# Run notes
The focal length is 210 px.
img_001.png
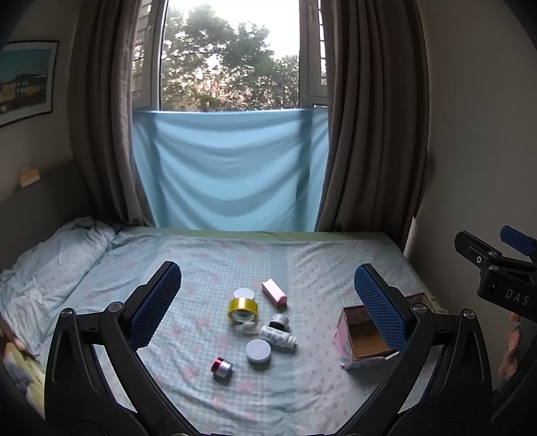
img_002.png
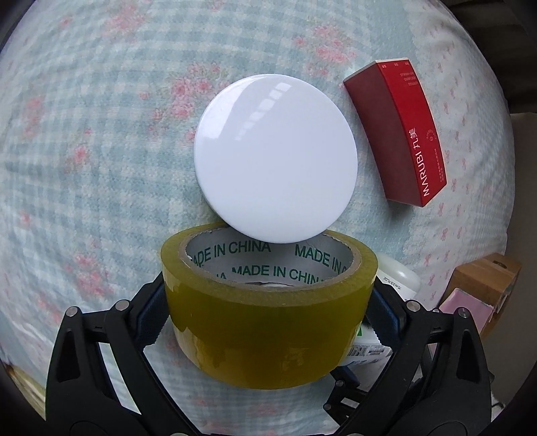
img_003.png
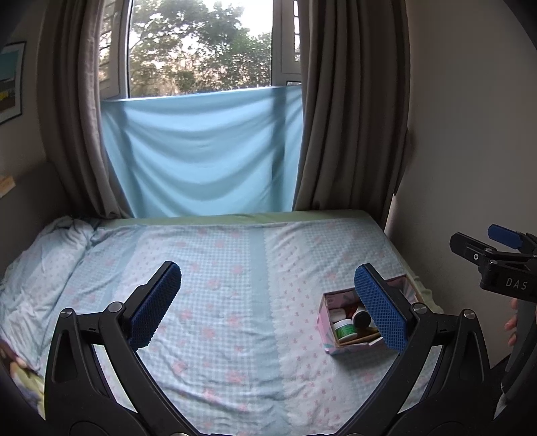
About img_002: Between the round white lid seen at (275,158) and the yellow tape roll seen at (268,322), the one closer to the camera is the yellow tape roll.
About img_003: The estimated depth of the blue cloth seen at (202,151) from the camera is 108.5 cm.
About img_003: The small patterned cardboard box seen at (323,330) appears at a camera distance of 51.0 cm.
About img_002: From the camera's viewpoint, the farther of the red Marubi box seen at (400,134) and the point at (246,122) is the red Marubi box seen at (400,134).
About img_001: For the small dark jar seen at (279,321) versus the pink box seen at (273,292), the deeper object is the pink box.
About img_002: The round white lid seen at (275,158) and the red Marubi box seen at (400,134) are 9.4 cm apart.
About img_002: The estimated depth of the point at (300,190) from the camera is 7.9 cm.
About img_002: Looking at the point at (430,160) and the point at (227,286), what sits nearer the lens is the point at (227,286).
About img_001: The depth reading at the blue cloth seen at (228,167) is 116.7 cm.
